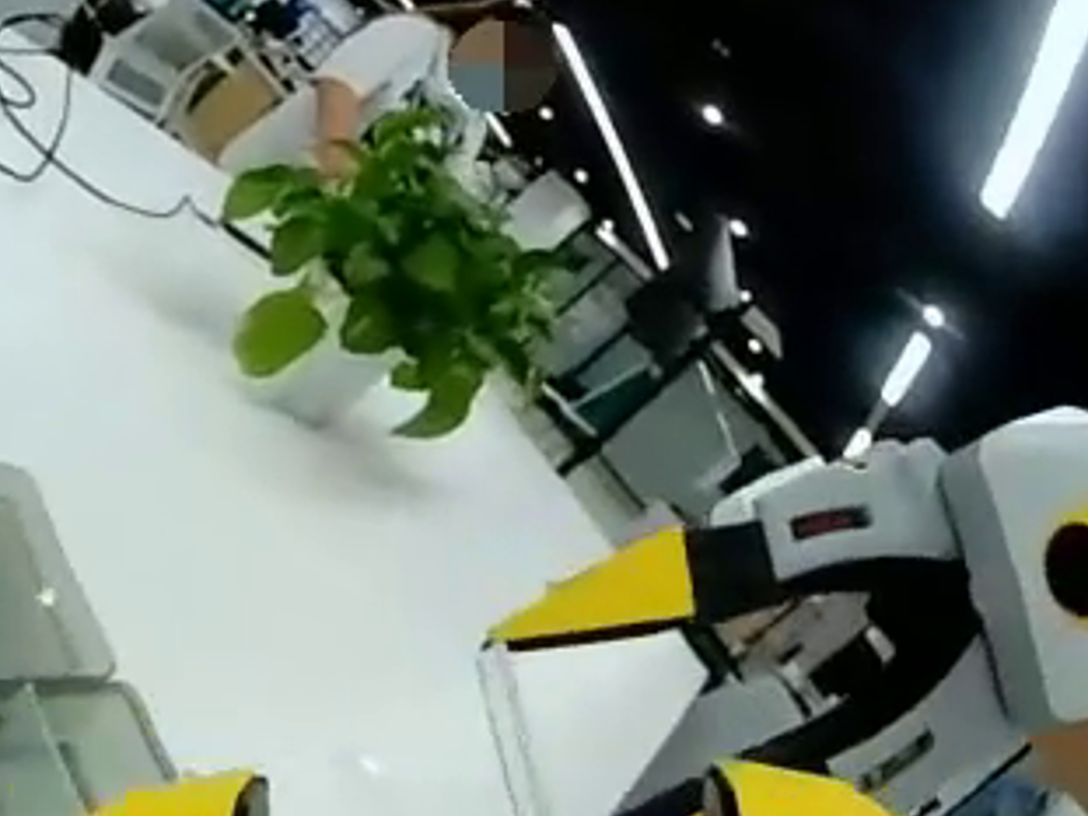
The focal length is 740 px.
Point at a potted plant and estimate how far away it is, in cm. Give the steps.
Position in the image: (411, 281)
Endpoints: (236, 347), (509, 238)
Size in the image = sqrt((509 - 236)^2 + (347 - 238)^2) = 294 px
Real size: about 27.2 cm
Distance = focal length * real size / size in the image = 740 * 27.2 / 294 = 68.5 cm
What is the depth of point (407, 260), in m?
0.640
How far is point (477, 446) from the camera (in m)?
1.356
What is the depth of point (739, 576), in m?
0.164
